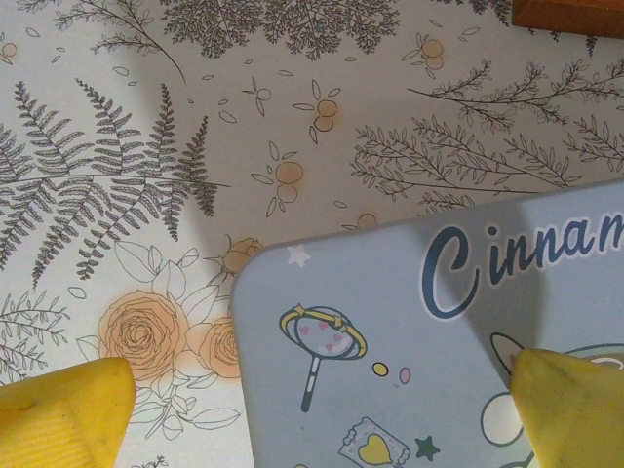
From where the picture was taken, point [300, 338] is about 4 in away.
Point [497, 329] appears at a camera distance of 4 in.
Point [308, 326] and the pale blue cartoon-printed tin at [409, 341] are 1 in apart.
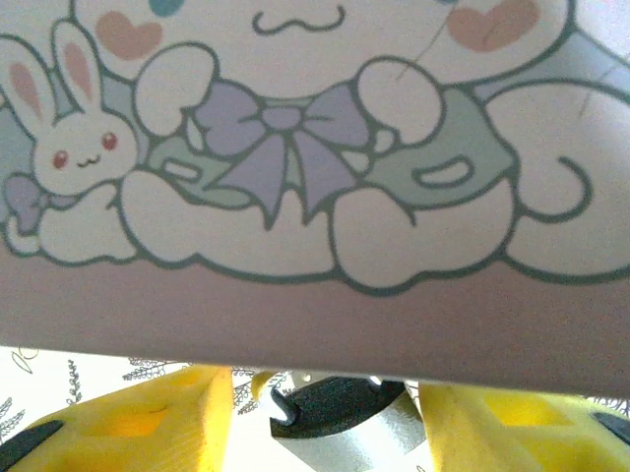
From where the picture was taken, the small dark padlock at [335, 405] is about 3 in away.
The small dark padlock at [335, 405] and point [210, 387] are 1 in apart.
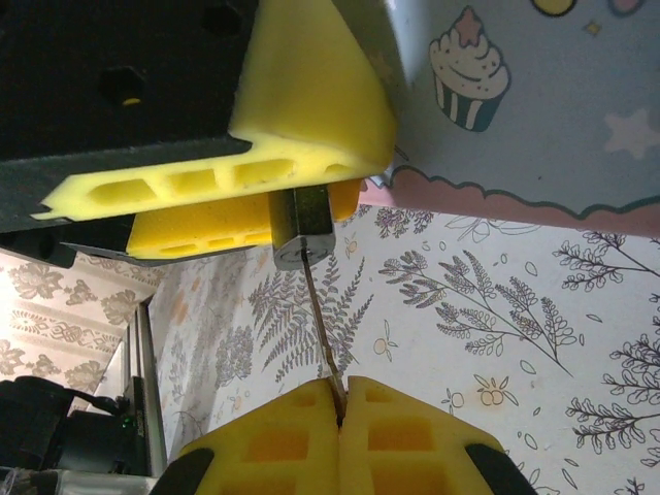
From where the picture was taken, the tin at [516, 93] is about 3 in away.
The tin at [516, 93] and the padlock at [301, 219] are 2 in apart.
